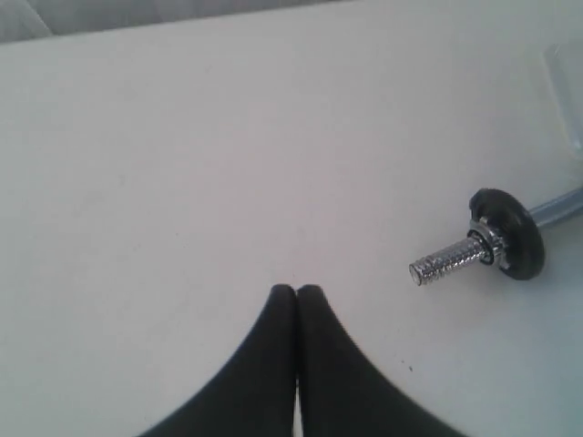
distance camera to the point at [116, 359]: 0.48 m
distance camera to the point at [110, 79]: 0.71 m
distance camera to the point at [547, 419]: 0.40 m
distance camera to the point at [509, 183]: 0.53 m
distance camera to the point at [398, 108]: 0.61 m
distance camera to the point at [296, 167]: 0.58 m
